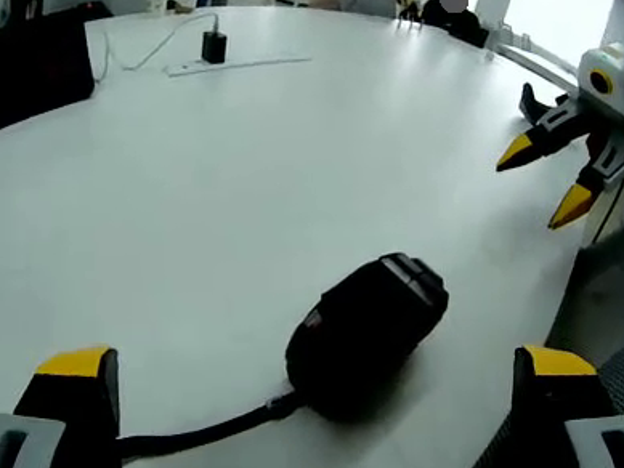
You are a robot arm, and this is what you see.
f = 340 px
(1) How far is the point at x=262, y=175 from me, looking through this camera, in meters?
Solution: 0.331
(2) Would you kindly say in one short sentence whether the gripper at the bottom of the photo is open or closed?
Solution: The gripper is open.
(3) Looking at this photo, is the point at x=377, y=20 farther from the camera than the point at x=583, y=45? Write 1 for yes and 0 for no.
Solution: 0
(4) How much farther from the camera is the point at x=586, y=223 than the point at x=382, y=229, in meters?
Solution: 0.085
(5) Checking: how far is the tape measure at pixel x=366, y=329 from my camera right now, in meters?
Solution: 0.140
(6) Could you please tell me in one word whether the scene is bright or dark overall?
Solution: Bright
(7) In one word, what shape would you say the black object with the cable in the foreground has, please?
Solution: Oval
